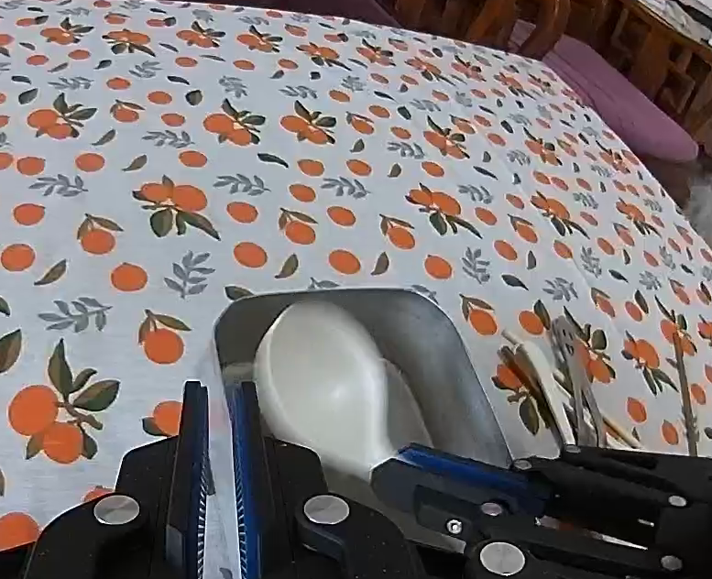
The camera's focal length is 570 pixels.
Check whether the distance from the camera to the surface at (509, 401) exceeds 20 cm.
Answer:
yep
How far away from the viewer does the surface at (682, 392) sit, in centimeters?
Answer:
40.6 cm
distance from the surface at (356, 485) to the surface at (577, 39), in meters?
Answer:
1.678 m
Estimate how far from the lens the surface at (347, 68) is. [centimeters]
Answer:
57.3 cm
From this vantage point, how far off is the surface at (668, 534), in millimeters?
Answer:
160 mm
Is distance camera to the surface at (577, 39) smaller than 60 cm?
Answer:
nope
